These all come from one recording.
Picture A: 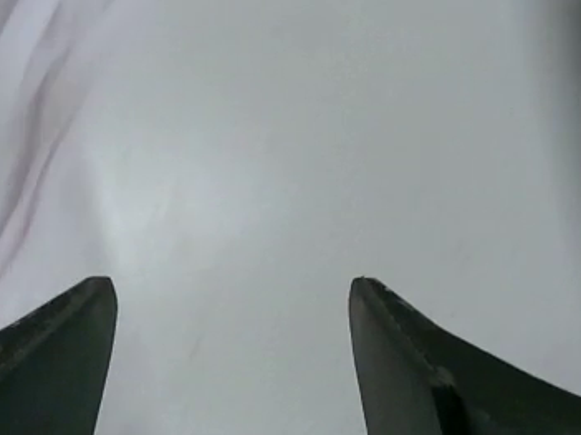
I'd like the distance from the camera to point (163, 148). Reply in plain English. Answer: From the viewpoint of this photo, point (163, 148) is 27.7 cm away.
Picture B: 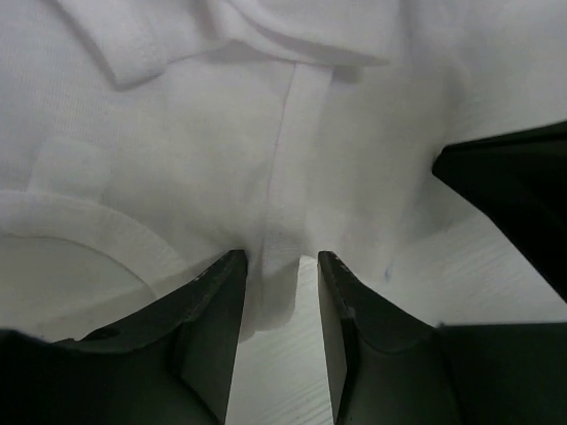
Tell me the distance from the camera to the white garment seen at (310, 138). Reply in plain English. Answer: From where the picture was taken, the white garment seen at (310, 138) is about 15.1 cm away.
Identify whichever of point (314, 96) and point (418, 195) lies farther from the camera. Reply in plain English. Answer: Depth comparison of point (314, 96) and point (418, 195): the farther is point (418, 195).
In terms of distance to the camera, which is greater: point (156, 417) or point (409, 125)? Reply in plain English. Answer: Measured from the camera, the farther of point (156, 417) and point (409, 125) is point (409, 125).
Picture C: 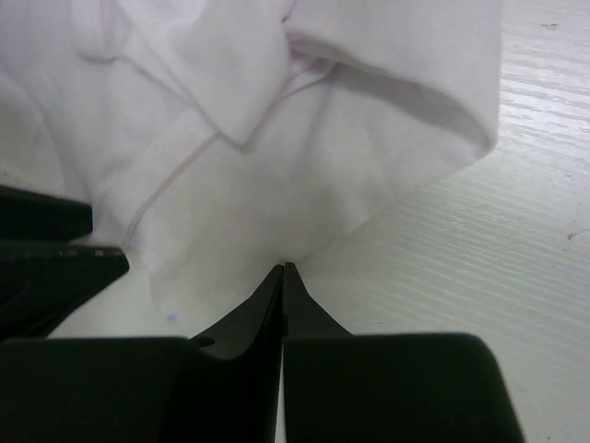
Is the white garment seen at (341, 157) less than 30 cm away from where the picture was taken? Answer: yes
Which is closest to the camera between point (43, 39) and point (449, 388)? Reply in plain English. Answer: Between point (43, 39) and point (449, 388), the one more in the foreground is point (449, 388).
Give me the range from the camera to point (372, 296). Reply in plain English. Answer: Measured from the camera, point (372, 296) is 14.6 cm away.
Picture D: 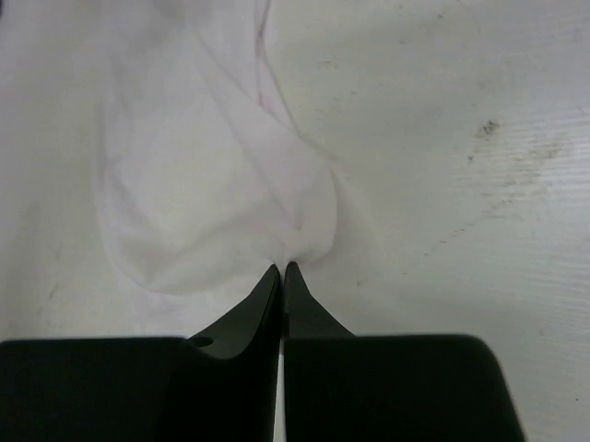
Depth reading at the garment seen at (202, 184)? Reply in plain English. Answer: The garment seen at (202, 184) appears at a camera distance of 30.4 cm.
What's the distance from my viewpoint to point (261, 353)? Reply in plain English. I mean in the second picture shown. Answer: Point (261, 353) appears at a camera distance of 16.6 cm.
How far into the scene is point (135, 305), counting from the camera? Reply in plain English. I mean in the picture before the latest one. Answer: The range from the camera to point (135, 305) is 17.7 cm.
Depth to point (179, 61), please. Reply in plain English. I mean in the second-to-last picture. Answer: Point (179, 61) has a depth from the camera of 14.4 cm.
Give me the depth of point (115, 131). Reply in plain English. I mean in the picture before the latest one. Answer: The camera depth at point (115, 131) is 16.1 cm.
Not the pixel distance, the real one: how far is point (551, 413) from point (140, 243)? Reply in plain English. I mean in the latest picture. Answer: Straight-line distance, point (551, 413) to point (140, 243): 33.0 cm.
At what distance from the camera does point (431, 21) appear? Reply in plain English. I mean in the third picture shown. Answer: The image puts point (431, 21) at a depth of 11.5 cm.
